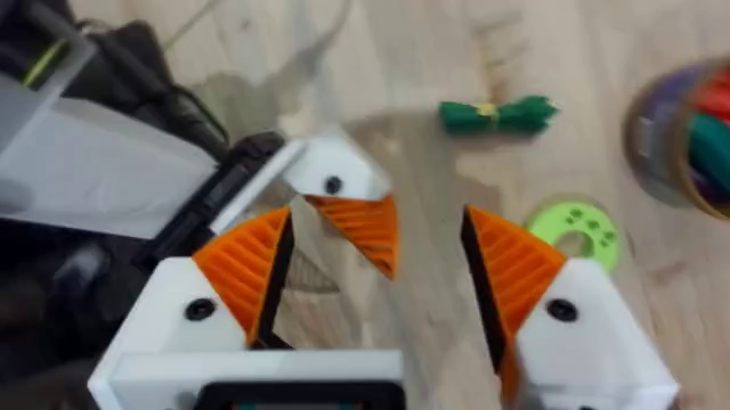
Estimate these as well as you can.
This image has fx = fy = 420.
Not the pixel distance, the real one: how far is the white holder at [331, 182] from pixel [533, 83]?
Just about 9.9 inches.

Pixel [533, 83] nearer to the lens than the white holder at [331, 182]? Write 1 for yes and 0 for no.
0

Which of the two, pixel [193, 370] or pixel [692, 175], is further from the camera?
That's pixel [692, 175].

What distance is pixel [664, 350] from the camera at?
Its depth is about 16.8 inches.

